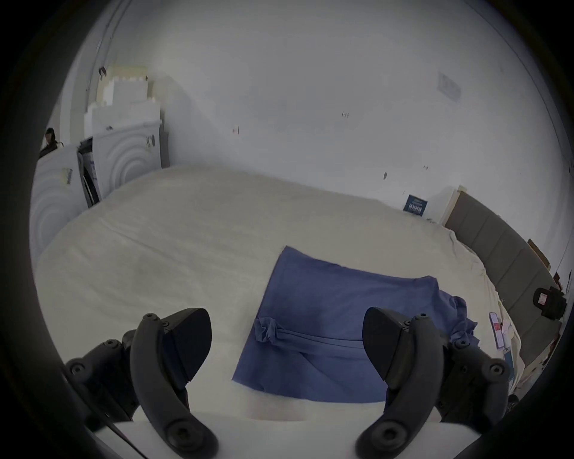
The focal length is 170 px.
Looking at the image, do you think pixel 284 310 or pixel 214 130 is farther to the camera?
pixel 214 130

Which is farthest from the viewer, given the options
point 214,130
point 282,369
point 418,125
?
point 214,130

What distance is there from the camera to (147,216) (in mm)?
461

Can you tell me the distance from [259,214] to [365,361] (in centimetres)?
52.0

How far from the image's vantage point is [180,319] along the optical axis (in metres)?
0.07

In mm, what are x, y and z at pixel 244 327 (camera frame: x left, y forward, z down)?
(75, 262, 173)

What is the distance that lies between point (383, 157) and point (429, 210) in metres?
0.54

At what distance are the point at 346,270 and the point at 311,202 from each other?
1.349 ft

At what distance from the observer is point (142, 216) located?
17.91 inches

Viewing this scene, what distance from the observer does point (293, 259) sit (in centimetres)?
41.9

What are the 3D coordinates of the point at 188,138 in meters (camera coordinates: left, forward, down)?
(0.727, 1.001, -0.670)

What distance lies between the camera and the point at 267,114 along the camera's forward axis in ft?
2.82

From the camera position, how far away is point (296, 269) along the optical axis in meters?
0.39

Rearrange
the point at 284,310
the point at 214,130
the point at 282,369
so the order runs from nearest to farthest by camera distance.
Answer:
the point at 282,369 → the point at 284,310 → the point at 214,130

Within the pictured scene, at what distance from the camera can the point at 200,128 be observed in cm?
95.3

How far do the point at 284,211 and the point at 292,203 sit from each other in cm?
9.2

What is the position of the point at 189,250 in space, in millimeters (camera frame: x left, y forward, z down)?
(249, 384, 54)

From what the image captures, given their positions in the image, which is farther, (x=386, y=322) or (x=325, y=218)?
(x=325, y=218)

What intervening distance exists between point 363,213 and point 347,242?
31.1cm

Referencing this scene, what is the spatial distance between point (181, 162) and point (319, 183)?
3.522 ft

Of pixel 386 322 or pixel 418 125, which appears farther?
pixel 418 125

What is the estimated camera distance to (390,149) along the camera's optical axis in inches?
32.54

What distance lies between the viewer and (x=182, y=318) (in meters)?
0.07
